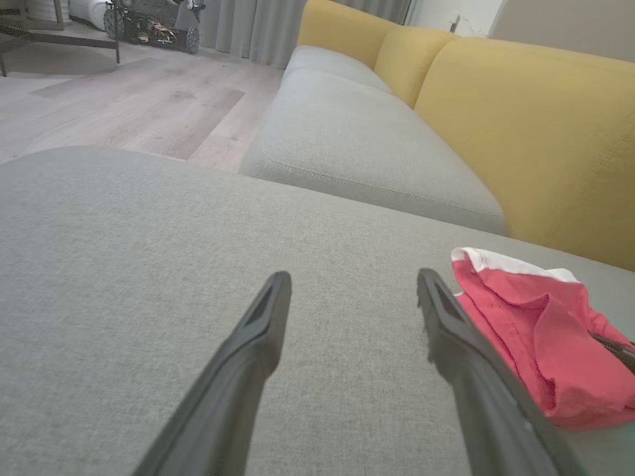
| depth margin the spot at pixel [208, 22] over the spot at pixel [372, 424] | 118.6 inches |
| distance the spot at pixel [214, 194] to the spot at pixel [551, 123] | 27.5 inches |
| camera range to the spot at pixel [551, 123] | 25.3 inches |
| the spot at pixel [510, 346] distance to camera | 8.0 inches |
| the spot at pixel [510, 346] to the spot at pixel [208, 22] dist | 151.1 inches |
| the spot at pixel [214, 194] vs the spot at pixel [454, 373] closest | the spot at pixel [454, 373] |
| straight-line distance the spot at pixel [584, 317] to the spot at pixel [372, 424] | 8.3 inches |
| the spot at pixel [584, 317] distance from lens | 9.7 inches |
